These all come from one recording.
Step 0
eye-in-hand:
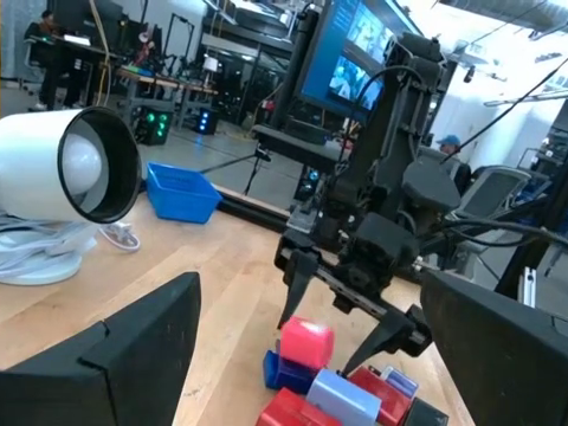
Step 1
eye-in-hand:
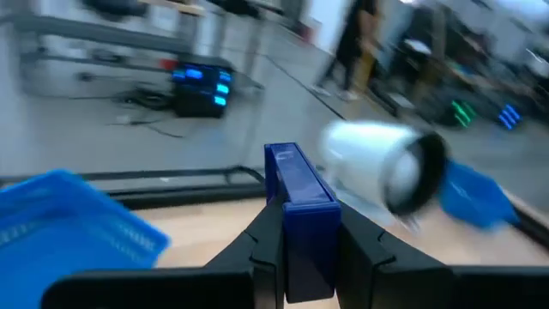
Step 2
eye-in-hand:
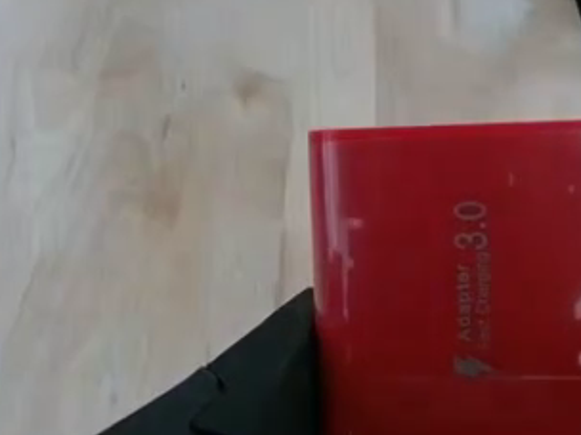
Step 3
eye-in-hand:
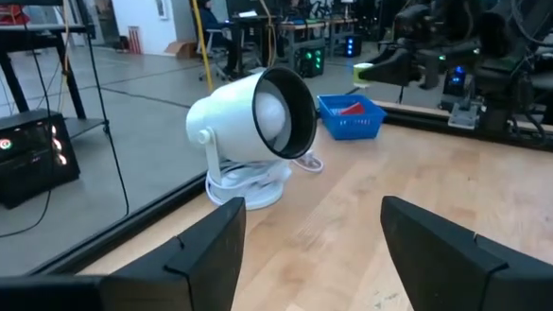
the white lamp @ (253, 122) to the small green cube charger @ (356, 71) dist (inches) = 10.4
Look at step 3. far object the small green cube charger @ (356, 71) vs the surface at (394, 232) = small green cube charger @ (356, 71)
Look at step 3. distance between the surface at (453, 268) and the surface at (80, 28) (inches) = 109.1
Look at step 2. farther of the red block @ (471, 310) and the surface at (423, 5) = surface at (423, 5)
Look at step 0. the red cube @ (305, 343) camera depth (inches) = 12.9
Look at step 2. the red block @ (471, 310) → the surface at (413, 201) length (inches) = 0.7
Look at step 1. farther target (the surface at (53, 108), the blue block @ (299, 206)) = surface at (53, 108)
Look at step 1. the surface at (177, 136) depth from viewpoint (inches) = 82.1
